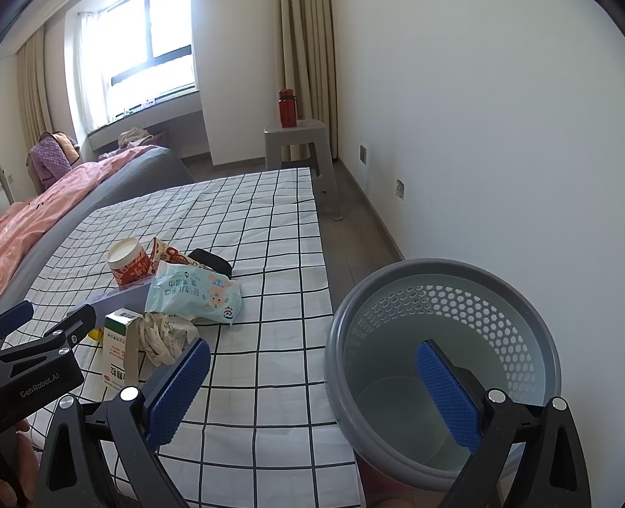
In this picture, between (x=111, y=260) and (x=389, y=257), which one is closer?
(x=111, y=260)

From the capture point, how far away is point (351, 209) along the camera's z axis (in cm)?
134.0

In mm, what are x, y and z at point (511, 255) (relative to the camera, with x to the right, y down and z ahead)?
(377, -3, 382)

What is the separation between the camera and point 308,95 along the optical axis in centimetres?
159.5

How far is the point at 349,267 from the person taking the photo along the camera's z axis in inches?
38.86

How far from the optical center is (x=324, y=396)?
19.8 centimetres

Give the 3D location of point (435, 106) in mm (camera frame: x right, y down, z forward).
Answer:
(326, -401, 555)

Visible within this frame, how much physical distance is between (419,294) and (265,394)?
232mm

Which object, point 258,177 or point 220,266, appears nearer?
point 220,266

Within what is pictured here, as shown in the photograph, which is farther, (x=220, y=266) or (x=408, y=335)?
(x=408, y=335)

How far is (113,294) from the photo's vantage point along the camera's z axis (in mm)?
231

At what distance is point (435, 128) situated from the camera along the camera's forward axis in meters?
0.585

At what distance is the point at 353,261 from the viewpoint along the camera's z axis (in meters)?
1.015

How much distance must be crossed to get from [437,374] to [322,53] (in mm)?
1984

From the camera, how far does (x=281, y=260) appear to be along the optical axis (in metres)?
0.352

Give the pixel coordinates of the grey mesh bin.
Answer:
(390, 365)

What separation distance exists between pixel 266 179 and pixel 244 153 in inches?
63.90

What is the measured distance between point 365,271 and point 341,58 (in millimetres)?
1419
